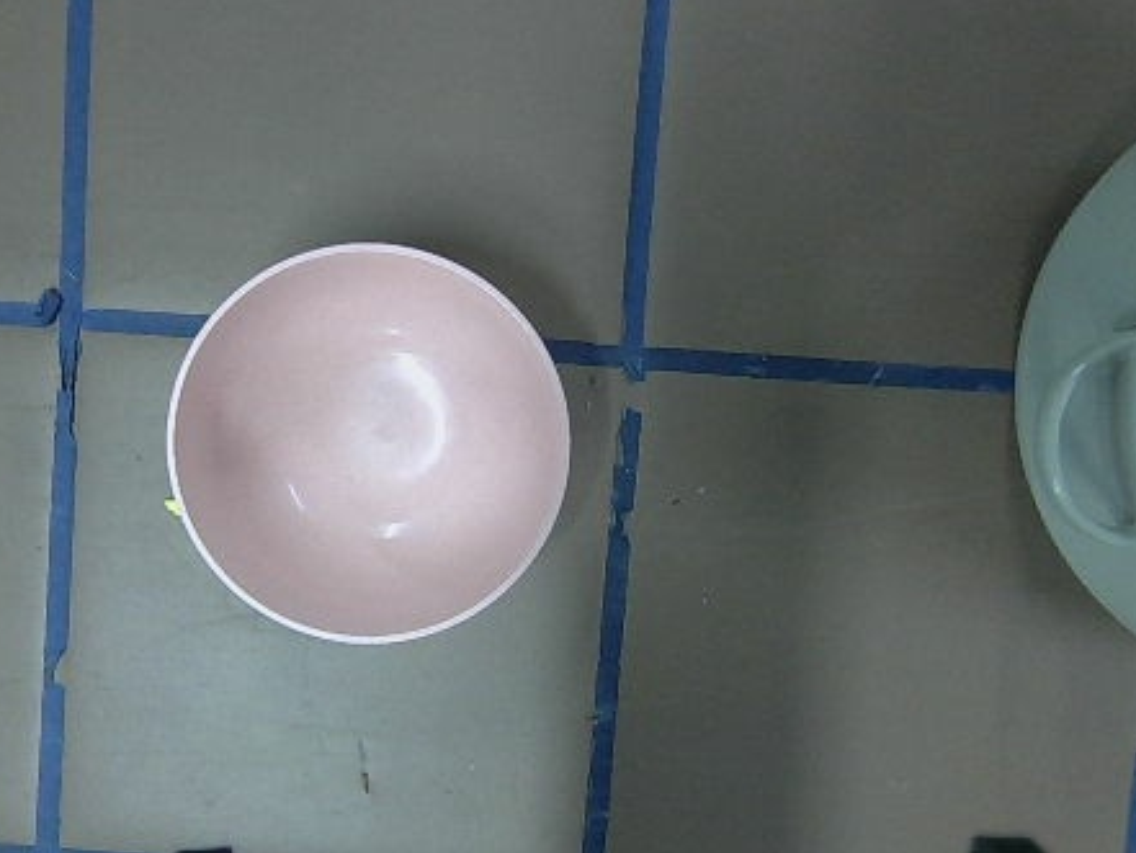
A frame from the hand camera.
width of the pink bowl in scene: 5.9 inches
